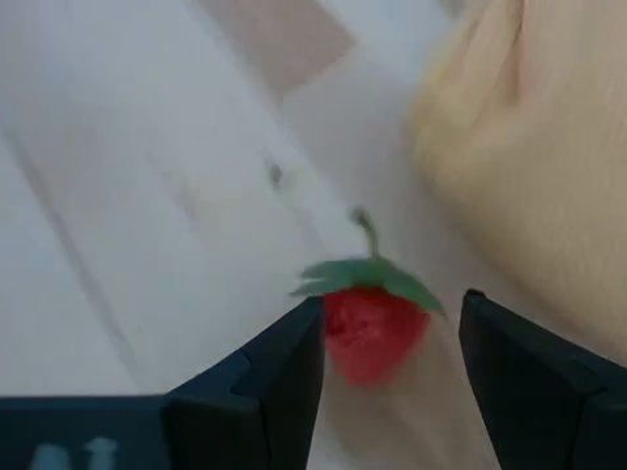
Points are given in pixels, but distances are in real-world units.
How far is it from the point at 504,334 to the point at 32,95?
199mm

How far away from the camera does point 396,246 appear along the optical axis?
138mm

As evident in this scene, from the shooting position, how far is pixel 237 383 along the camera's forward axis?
0.208ft

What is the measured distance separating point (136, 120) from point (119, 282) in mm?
63

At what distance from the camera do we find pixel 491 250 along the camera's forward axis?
123 mm

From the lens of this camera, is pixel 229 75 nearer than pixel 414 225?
No

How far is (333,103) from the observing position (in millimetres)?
156

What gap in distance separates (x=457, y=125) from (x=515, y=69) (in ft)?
0.088

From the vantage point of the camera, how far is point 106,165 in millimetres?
167

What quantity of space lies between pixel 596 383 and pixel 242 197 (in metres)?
0.122

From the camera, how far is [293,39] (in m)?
0.166

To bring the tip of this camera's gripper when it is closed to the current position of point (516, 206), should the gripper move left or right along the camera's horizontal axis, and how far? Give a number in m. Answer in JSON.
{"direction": "right", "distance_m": 0.036}

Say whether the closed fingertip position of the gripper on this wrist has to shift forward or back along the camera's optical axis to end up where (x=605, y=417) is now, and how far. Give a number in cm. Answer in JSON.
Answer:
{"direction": "back", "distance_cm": 5.9}

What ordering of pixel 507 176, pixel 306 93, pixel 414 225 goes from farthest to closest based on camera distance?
pixel 306 93 → pixel 414 225 → pixel 507 176

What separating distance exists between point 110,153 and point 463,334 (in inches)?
5.67

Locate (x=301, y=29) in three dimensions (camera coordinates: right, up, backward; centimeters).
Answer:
(-0.5, 8.0, -16.7)

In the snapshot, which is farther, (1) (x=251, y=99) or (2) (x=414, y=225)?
(1) (x=251, y=99)

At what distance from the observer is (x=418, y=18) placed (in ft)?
0.518

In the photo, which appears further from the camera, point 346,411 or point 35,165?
point 35,165

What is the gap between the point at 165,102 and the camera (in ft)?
0.556

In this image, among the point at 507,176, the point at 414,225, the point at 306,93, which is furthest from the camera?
the point at 306,93

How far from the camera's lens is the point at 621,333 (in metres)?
0.106

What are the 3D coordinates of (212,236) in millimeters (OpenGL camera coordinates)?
(-35, -1, -152)

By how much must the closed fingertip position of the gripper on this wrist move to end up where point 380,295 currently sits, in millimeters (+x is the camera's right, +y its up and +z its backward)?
(0, 3, -14)

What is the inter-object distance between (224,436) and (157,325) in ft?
0.360

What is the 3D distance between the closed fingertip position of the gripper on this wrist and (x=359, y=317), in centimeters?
1.4

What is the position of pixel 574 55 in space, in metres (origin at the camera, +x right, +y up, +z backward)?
(0.076, 0.052, -0.117)
